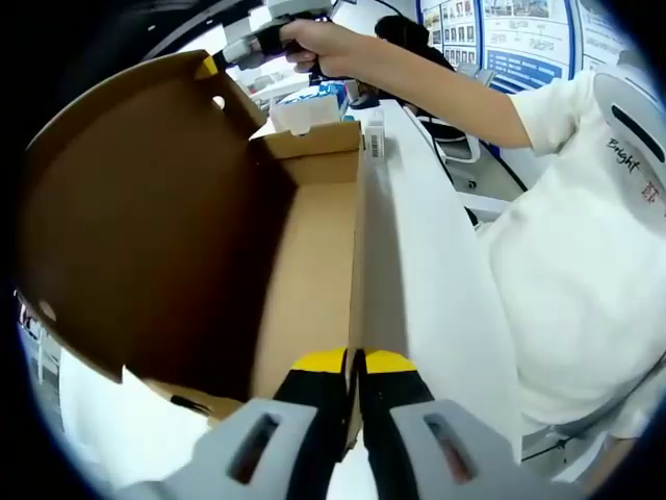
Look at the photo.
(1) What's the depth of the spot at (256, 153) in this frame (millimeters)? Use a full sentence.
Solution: The z-distance from the camera to the spot at (256, 153) is 252 mm.
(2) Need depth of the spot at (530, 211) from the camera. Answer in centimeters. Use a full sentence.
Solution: From the viewpoint of this photo, the spot at (530, 211) is 19.8 cm away.
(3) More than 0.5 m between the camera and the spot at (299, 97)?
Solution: no
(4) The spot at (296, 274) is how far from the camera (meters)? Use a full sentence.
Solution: From where the picture was taken, the spot at (296, 274) is about 0.206 m away.
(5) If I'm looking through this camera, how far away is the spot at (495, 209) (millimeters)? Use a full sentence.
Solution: The spot at (495, 209) has a depth from the camera of 359 mm.
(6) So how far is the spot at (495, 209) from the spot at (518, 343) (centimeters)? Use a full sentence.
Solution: The spot at (495, 209) and the spot at (518, 343) sit about 29.5 cm from each other.
